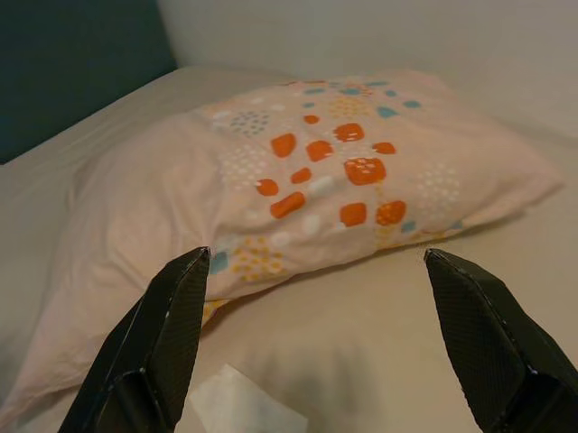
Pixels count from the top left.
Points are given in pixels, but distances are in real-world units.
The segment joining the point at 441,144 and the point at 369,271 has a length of 168 mm.
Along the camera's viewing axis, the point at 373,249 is 414 mm out.
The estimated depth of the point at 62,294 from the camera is 347 mm.
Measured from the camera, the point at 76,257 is 362 mm away.
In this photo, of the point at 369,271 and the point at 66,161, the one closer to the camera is the point at 369,271.
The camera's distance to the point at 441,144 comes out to 412 mm.
